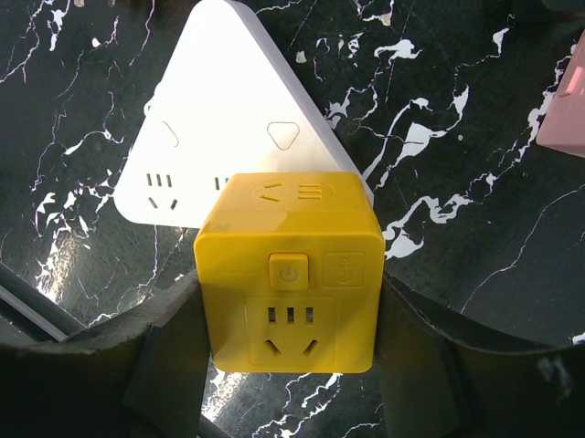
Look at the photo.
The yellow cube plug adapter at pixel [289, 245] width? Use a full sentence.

In reality, the yellow cube plug adapter at pixel [289, 245] is 57 mm wide.

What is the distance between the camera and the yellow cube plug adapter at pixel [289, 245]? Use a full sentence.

The yellow cube plug adapter at pixel [289, 245] lies at roughly 107 mm from the camera.

